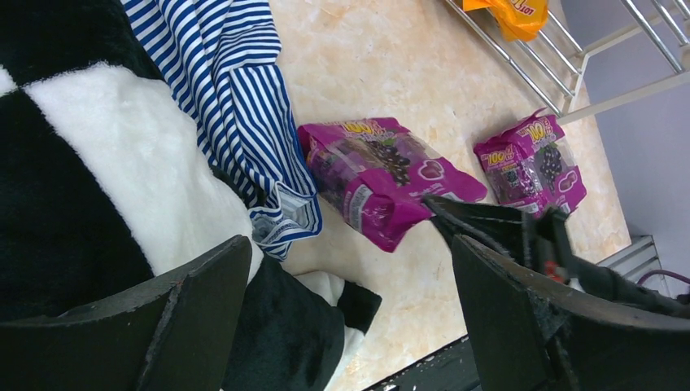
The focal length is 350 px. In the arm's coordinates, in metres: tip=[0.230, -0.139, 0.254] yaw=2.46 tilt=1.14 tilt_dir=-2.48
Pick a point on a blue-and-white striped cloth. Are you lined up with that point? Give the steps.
Blue-and-white striped cloth: at (209, 40)
Where the gripper would land if lowered straight down: (275, 255)
Offset right in the picture ≈ -0.058 m
Offset up in the picture ≈ 0.217 m
Picture right, in the arm's axes = (cos(yaw), sin(yaw)) = (cos(2.46), sin(2.46)) = (-0.777, 0.630)
Picture up, in the arm's axes = (-sin(yaw), cos(yaw)) = (-0.630, -0.777)
Move = offset right * picture right + offset up * picture up = -0.058 * (-0.777, 0.630) + 0.217 * (-0.630, -0.777) = (-0.092, -0.205) m
Goal = tip + move = (0.230, -0.139) + (-0.092, -0.205) = (0.138, -0.344) m
Distance to move = sqrt((-0.092)^2 + (-0.205)^2) = 0.225 m
Lined up (within 0.02 m)? 0.225 >= 0.02, so no
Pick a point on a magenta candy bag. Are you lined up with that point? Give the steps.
Magenta candy bag: at (377, 169)
Where the gripper would land if lowered straight down: (275, 255)
Offset right in the picture ≈ 0.086 m
Offset up in the picture ≈ 0.078 m
Picture right, in the arm's axes = (cos(yaw), sin(yaw)) = (cos(2.46), sin(2.46)) = (-0.777, 0.630)
Picture up, in the arm's axes = (-sin(yaw), cos(yaw)) = (-0.630, -0.777)
Move = offset right * picture right + offset up * picture up = 0.086 * (-0.777, 0.630) + 0.078 * (-0.630, -0.777) = (-0.116, -0.006) m
Goal = tip + move = (0.230, -0.139) + (-0.116, -0.006) = (0.114, -0.145) m
Distance to move = sqrt((-0.116)^2 + (-0.006)^2) = 0.116 m
Lined up (within 0.02 m)? 0.116 >= 0.02, so no
